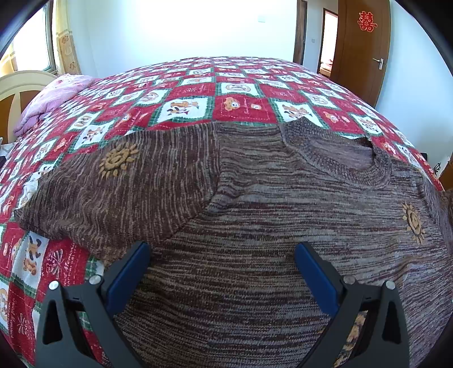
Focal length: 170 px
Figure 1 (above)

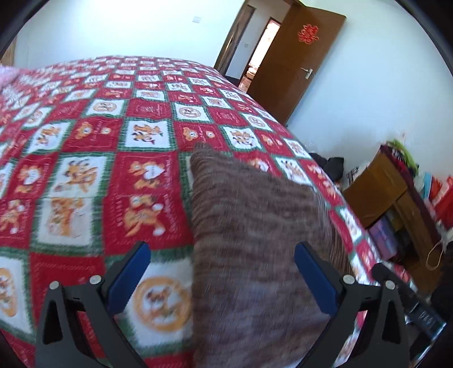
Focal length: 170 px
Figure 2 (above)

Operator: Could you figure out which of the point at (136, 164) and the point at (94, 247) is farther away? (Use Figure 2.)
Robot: The point at (136, 164).
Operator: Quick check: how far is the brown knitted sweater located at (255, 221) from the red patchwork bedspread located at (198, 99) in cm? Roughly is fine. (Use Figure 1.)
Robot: 24 cm.
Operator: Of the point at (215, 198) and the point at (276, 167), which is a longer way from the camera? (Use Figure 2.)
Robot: The point at (276, 167).
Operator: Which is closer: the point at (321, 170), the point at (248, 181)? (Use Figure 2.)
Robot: The point at (248, 181).
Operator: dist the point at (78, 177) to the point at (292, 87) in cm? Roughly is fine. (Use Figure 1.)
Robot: 48 cm.
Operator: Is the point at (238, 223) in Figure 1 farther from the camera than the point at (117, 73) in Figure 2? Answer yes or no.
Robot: No.
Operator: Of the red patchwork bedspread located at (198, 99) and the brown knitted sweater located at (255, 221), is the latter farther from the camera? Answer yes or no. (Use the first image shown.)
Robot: No.
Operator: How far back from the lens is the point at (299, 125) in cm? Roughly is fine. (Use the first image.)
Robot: 20 cm.
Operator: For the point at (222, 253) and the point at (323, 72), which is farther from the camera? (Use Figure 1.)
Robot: The point at (323, 72).
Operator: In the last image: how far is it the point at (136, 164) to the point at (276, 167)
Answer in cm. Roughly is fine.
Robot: 25 cm.
